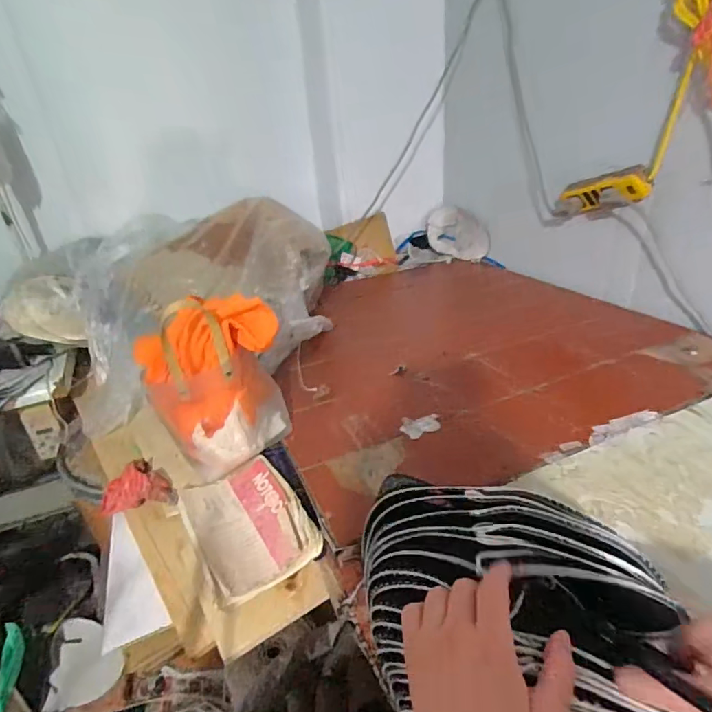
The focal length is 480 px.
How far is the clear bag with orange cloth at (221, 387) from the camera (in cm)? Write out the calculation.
Edges: (172, 303), (265, 449)
True span ≈ 24.4 cm
Span in the image = √((265 − 172)² + (449 − 303)²) = 173 px
Depth = focal length × true span ÷ span in the image = 480 × 24.4 ÷ 173 = 67.7 cm
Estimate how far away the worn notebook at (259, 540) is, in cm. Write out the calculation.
Edges: (228, 474), (280, 583)
True span ≈ 15.6 cm
Span in the image = √((280 − 228)² + (583 − 474)²) = 121 px
Depth = focal length × true span ÷ span in the image = 480 × 15.6 ÷ 121 = 61.9 cm
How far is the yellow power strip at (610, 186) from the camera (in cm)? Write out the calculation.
Edges: (558, 205), (652, 179)
True span ≈ 20.1 cm
Span in the image = √((652 − 558)² + (205 − 179)²) = 98 px
Depth = focal length × true span ÷ span in the image = 480 × 20.1 ÷ 98 = 98.4 cm
